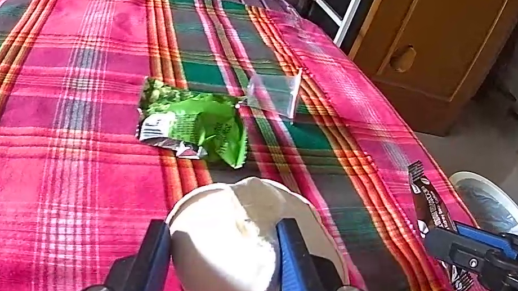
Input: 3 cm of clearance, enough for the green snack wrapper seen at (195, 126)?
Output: no
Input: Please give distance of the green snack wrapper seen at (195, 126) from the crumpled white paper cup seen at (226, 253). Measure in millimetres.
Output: approximately 121 mm
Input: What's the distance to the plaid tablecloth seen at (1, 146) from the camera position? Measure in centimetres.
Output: approximately 18.5 cm
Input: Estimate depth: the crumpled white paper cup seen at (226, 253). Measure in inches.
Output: approximately 4.1 in
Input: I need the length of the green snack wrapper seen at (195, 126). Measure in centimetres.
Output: approximately 7.3 cm
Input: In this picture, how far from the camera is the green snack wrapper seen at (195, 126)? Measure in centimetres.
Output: approximately 21.5 cm
